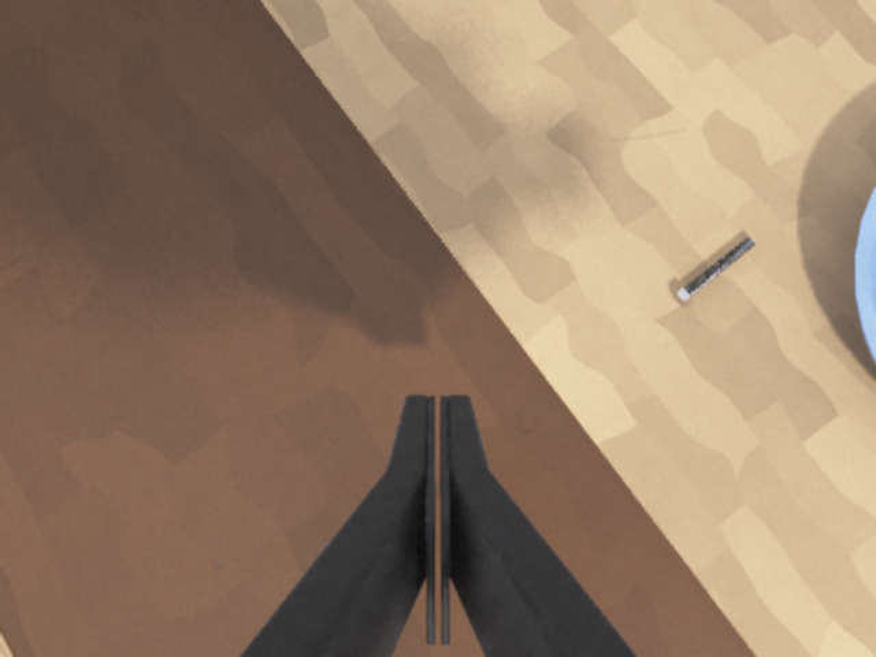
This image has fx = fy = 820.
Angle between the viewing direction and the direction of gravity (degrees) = 15
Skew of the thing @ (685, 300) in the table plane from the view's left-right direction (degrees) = 38
